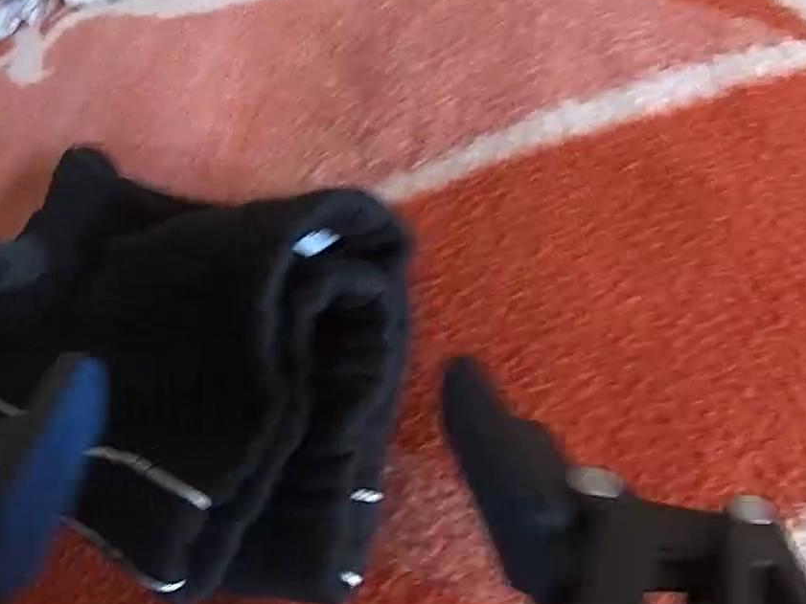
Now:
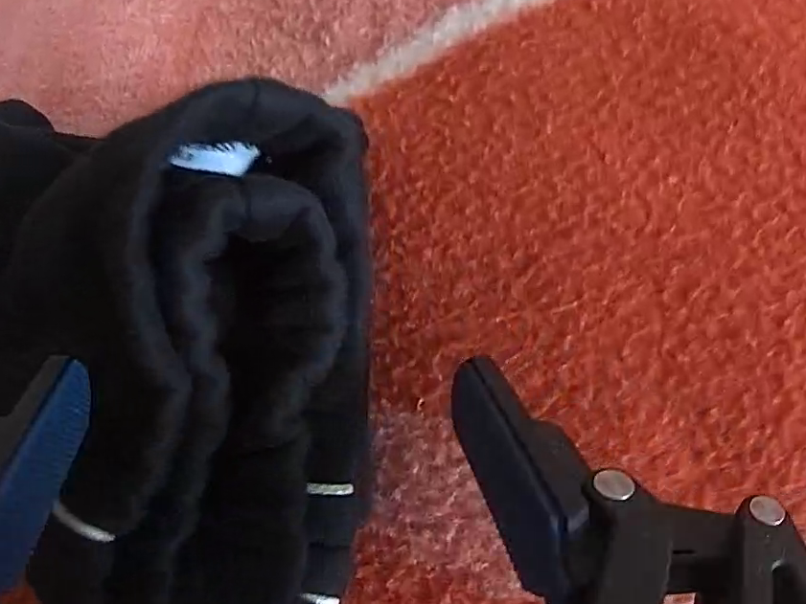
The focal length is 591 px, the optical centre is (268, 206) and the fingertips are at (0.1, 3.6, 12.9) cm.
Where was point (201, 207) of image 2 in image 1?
[319, 278]
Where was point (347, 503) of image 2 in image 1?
[371, 509]
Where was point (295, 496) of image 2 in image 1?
[345, 496]
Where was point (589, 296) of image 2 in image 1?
[558, 381]
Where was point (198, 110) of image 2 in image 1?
[324, 208]
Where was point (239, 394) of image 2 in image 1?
[315, 416]
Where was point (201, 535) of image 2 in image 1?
[262, 521]
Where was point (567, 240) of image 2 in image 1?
[547, 338]
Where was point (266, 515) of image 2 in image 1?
[314, 511]
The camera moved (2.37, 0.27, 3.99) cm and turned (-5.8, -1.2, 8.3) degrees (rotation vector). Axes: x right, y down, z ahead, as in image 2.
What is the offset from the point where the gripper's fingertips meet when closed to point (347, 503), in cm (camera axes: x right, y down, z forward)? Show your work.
In image 1: (371, 509)
Lens distortion: too large to triangulate
Depth by eye: about 12.1 cm
Right of the camera: about 1.8 cm
Down from the camera: about 6.7 cm
Offset = (right, down, depth) - fingertips = (1.8, 6.7, 12.1) - (0.1, 3.6, 12.9) = (1.7, 3.1, -0.8) cm
Would the fingertips close on that exact spot? no
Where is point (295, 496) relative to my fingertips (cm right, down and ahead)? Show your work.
In image 1: (345, 496)
Lens distortion: too large to triangulate
Depth by eye: about 12.0 cm
Right of the camera: about 0.6 cm
Down from the camera: about 6.4 cm
Offset = (right, down, depth) - fingertips = (0.6, 6.4, 12.0) - (0.1, 3.6, 12.9) = (0.5, 2.8, -0.9) cm
Would the fingertips close on that exact spot? no
